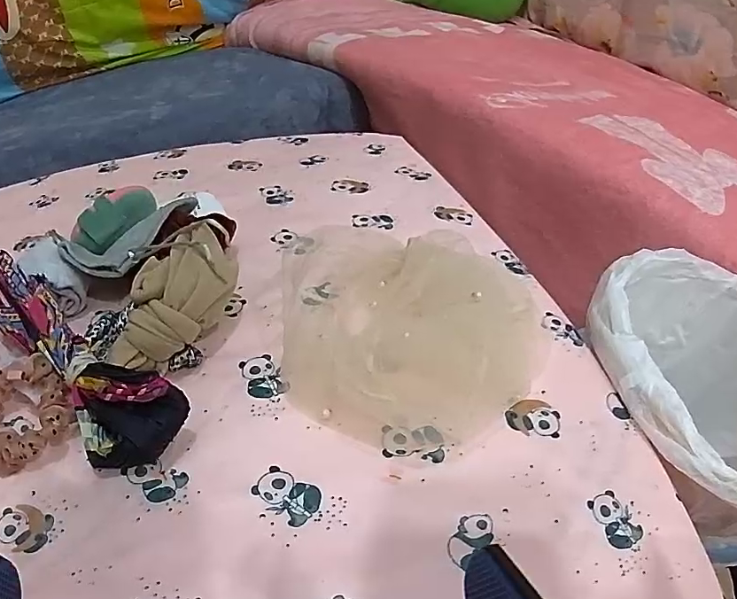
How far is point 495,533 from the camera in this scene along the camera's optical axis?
0.25m

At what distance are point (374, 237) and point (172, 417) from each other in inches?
9.61

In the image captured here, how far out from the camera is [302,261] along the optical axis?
0.41 m

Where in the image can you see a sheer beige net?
(415, 341)

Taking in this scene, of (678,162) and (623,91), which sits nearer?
(678,162)

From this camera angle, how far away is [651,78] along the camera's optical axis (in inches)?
38.00

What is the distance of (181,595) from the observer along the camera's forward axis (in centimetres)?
20.5

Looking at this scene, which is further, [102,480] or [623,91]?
[623,91]

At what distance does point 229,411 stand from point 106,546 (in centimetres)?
10.3

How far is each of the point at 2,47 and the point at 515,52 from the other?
928mm

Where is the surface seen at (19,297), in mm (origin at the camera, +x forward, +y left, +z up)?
(280, 207, 8)

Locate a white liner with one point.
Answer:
[725, 394]

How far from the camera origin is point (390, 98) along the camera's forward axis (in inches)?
31.45

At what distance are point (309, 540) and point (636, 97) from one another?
877mm

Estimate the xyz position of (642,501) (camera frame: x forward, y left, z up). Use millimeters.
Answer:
(266, -161, -102)

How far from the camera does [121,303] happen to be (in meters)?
0.36

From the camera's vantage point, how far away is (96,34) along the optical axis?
2.923ft

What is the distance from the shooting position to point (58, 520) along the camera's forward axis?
0.23 m

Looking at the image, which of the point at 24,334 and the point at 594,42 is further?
the point at 594,42

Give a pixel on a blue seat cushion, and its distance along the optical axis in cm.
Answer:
(131, 120), 71.2 cm
